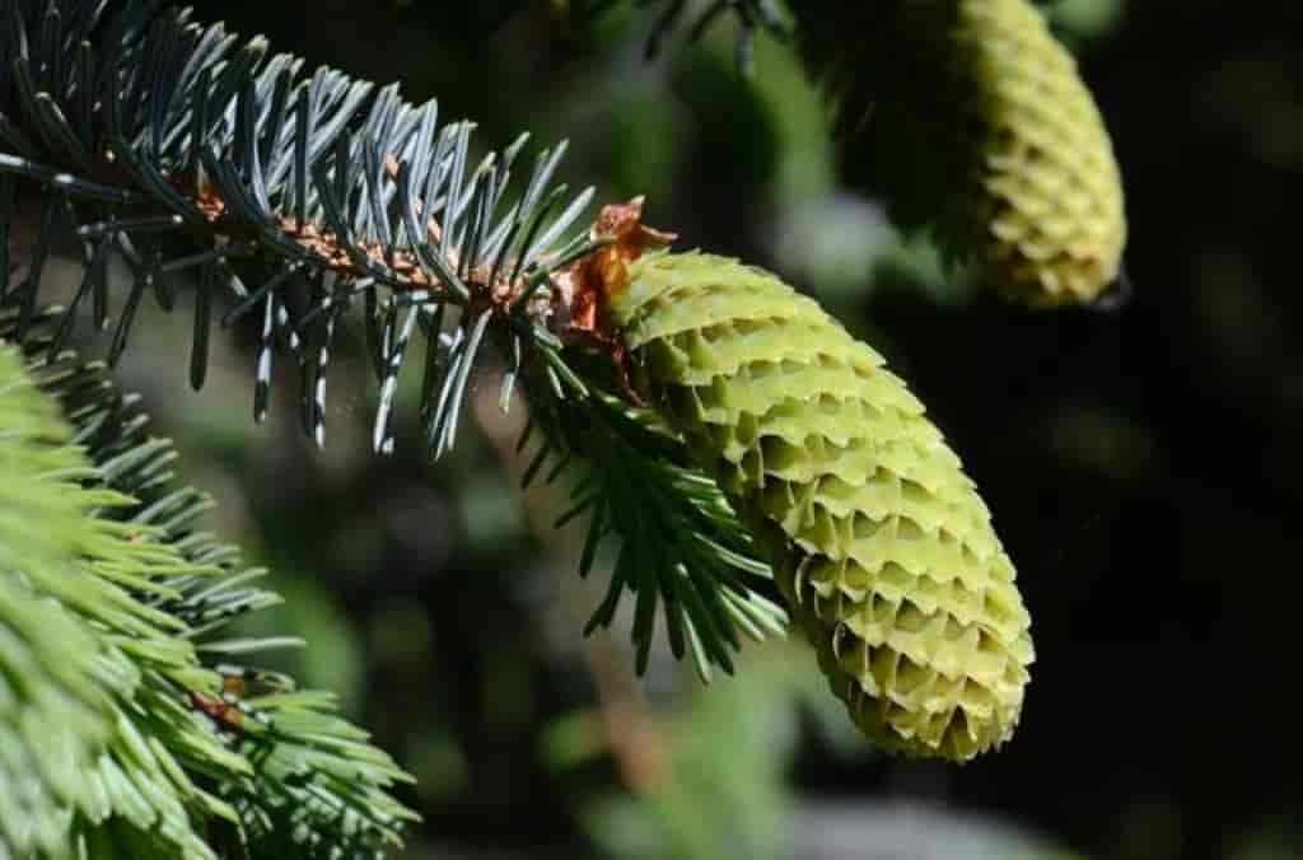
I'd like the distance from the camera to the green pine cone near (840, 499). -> It's about 315 millimetres away.
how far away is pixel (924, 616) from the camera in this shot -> It's about 311 millimetres away.
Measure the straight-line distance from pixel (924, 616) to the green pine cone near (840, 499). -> Around 15 millimetres, point to point.
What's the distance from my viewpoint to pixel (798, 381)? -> Somewhere near 319 millimetres.
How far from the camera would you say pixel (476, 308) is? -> It's roughly 333 millimetres from the lens.
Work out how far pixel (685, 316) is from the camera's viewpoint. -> Looks like 323 millimetres.
